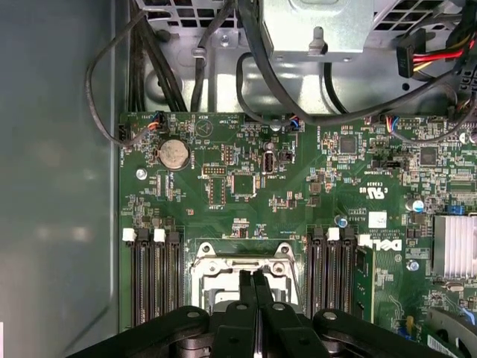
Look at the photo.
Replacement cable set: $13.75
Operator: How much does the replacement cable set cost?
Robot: $13.75
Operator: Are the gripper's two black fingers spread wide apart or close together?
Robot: The two black fingers are close together.
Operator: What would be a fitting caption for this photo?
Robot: A black robotic gripper reaches over a green circuit board inside a metal computer chassis.
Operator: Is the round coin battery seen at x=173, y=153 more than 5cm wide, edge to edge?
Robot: no
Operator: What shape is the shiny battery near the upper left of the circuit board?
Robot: Round, like a coin
